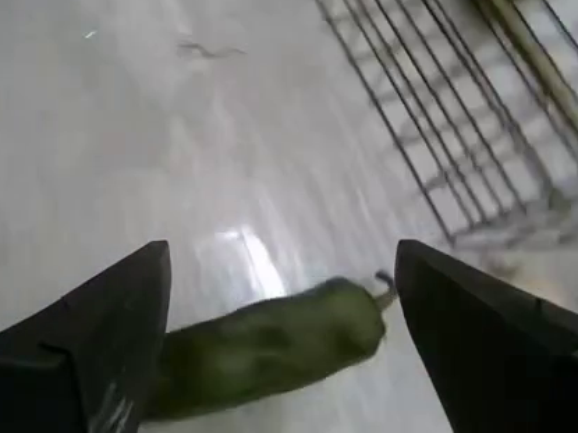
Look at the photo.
State the up/down offset of the long green pepper near 272,336 from the gripper's pointing line in the end effector's frame. (in millimetres) Roughly is fine.
Answer:
66 down
what's the forward distance to the long green pepper near 272,336 from the fingertips along the approach axis
(in millimetres) Roughly is fine. Just the number.
Answer:
54
